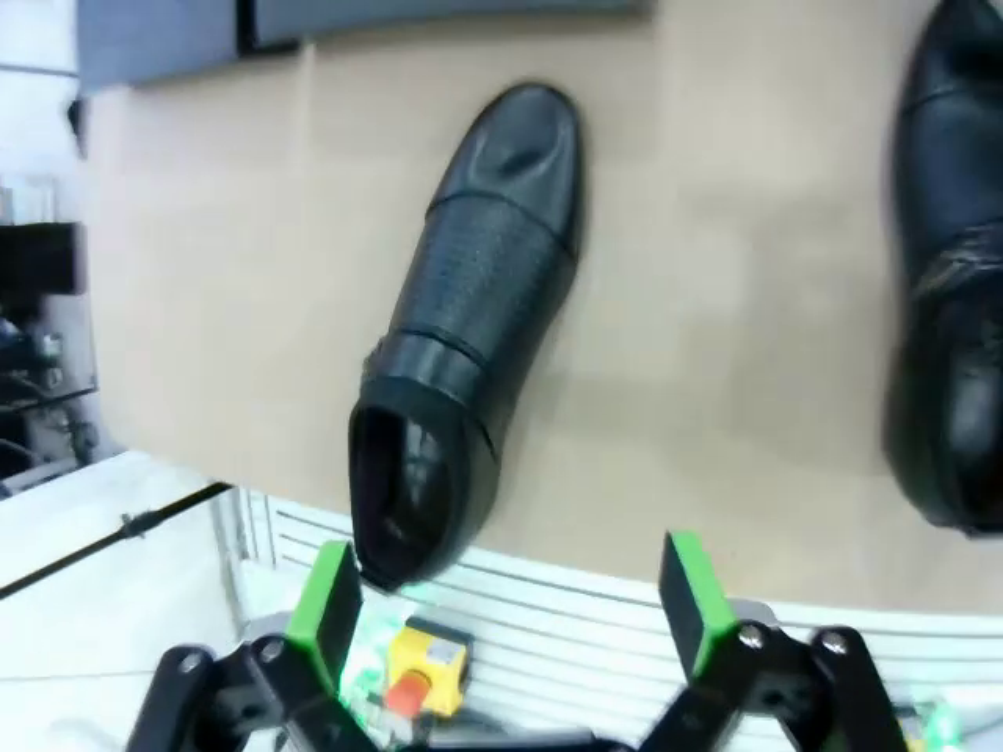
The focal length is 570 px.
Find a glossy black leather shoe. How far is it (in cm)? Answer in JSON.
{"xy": [496, 257], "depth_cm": 26.3}
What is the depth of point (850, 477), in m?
0.275
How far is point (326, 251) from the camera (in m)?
0.355
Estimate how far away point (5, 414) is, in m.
2.094
